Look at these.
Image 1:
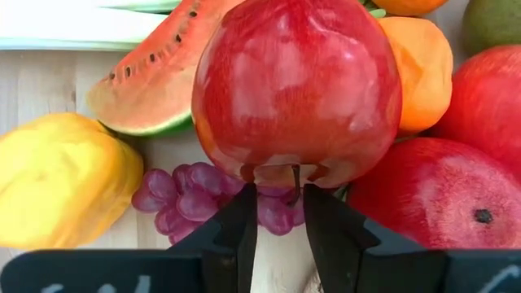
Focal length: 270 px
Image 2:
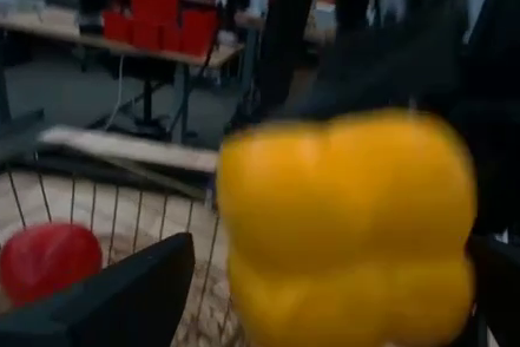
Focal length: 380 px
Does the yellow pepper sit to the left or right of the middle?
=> Right
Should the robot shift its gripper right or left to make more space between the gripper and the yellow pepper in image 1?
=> Right
